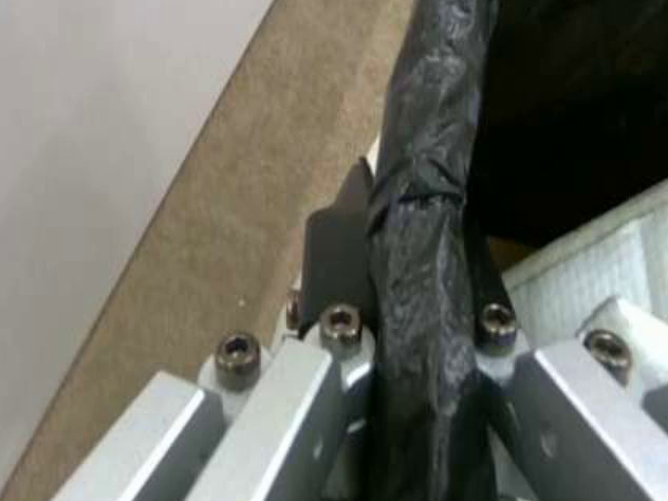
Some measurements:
Query: In this picture, how far from the camera is the point at x=160, y=170? Give it in cm. Just the number.
Result: 55.1
Query: Is distance camera to the point at x=135, y=167 smaller than 35 cm? (Y/N)
Result: N
Query: depth check: the point at x=298, y=462 vs the point at x=85, y=219, which is farther
Result: point at x=85, y=219
Query: Measure how much further back the point at x=314, y=142 is relative to the point at x=379, y=400. Give it in cm. Just the number.
Result: 52.5
Query: what depth is the point at x=111, y=487 at
Give it in cm. Just the number.
Result: 7.3
